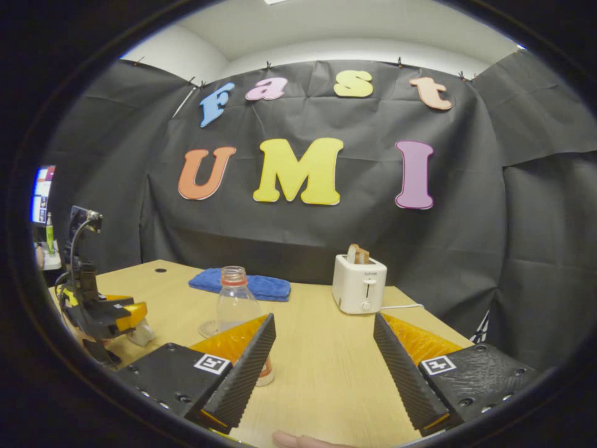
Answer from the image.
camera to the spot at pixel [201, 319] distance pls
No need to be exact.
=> Approximately 0.39 metres
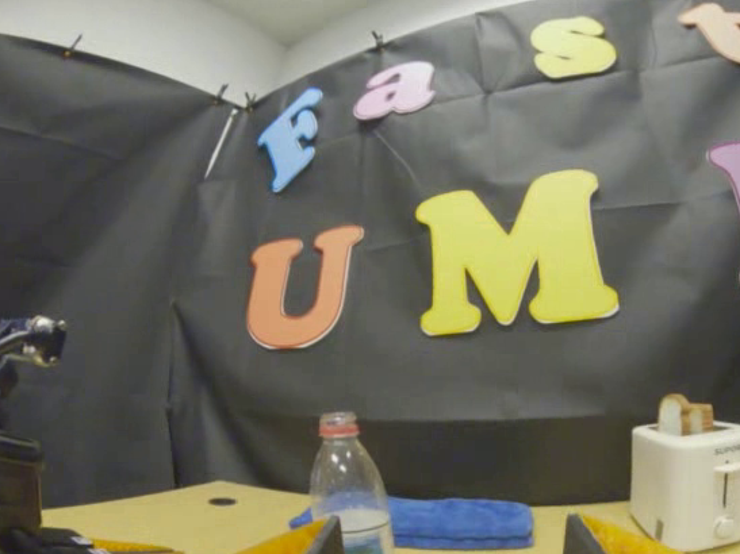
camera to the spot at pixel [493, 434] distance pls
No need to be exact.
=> Approximately 0.65 metres
